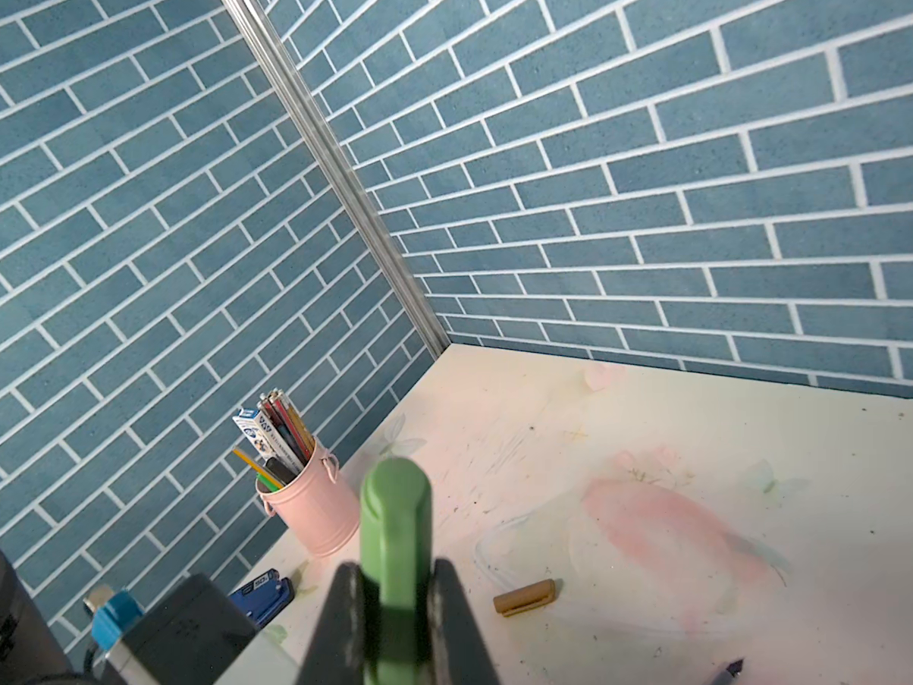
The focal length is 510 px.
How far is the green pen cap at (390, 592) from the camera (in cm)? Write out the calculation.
True size ≈ 1.1 cm
Edges: (363, 593), (431, 592)
Size in pixels = √((431 − 363)² + (593 − 592)²) = 68 px
Depth = focal length × true size ÷ size in pixels = 510 × 1.1 ÷ 68 = 8.2 cm
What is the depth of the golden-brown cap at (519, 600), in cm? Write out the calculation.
True size ≈ 6.1 cm
Edges: (495, 609), (558, 587)
Size in pixels = √((558 − 495)² + (609 − 587)²) = 67 px
Depth = focal length × true size ÷ size in pixels = 510 × 6.1 ÷ 67 = 46.4 cm
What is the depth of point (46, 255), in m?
0.63
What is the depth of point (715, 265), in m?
0.50
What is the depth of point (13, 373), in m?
0.61
